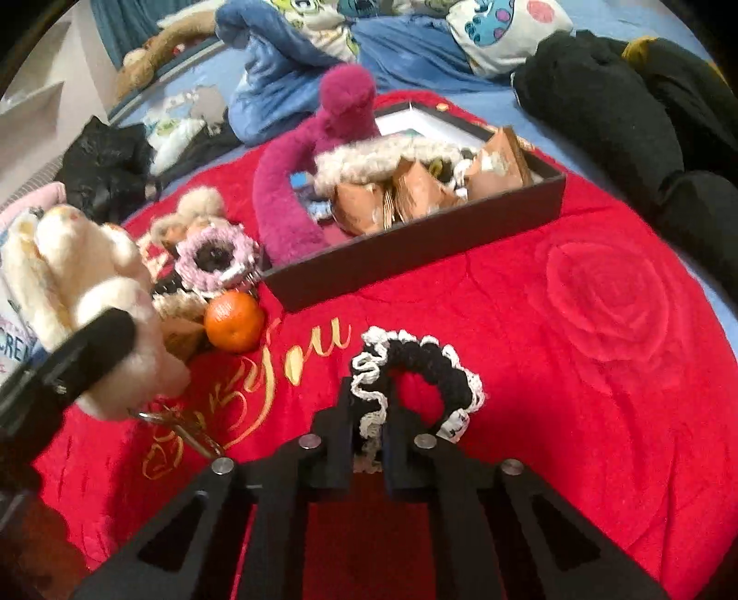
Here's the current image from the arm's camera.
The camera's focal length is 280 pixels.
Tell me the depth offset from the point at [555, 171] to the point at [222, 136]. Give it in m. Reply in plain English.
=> About 0.605 metres.
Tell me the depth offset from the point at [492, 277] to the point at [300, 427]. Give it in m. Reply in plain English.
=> About -0.030 metres.
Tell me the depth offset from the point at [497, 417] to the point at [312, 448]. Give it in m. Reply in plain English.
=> About -0.031 metres.
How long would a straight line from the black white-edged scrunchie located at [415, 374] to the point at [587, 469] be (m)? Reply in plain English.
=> Somewhere around 0.093 metres.
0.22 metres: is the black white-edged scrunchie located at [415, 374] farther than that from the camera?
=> nope
